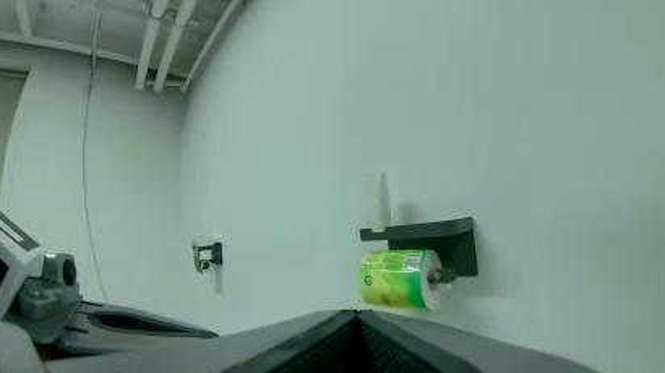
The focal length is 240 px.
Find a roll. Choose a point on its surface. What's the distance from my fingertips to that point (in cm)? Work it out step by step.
Where the fingertips would meet: at (342, 304), depth ≈ 10.7 cm
Roll: at (398, 281), depth ≈ 31.3 cm
Ahead = object depth - fingertip depth = 31.3 - 10.7 = 20.6 cm
Right of the fingertips ≈ 6.1 cm
Down from the fingertips ≈ 7.1 cm
Straight-line distance = √(ahead² + right² + down²) = √(20.6² + 6.1² + 7.1²) = 22.6 cm
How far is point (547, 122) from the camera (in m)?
0.29
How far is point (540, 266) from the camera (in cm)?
29.2
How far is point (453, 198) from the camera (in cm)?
38.9
